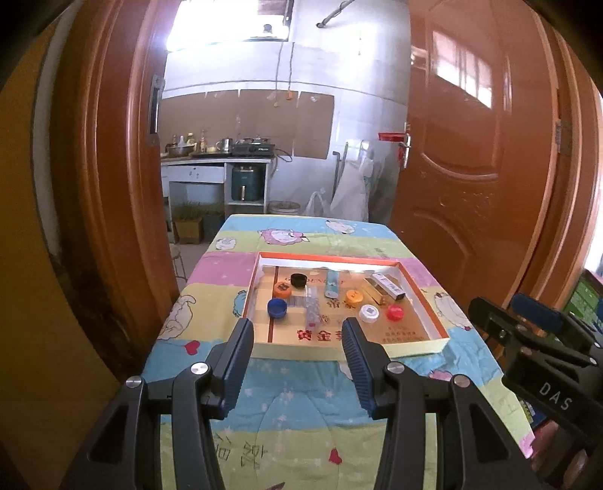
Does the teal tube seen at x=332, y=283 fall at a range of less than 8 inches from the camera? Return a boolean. false
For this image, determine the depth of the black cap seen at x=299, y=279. 16.6 inches
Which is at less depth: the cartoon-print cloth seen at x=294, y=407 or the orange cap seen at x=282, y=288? the cartoon-print cloth
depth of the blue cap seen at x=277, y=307 13.4 inches
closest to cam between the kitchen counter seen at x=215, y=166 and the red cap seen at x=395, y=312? the red cap
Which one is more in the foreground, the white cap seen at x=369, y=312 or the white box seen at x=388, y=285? the white cap
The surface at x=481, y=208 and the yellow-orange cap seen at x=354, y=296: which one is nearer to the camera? the yellow-orange cap seen at x=354, y=296
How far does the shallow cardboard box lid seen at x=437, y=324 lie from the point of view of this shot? 12.2 inches
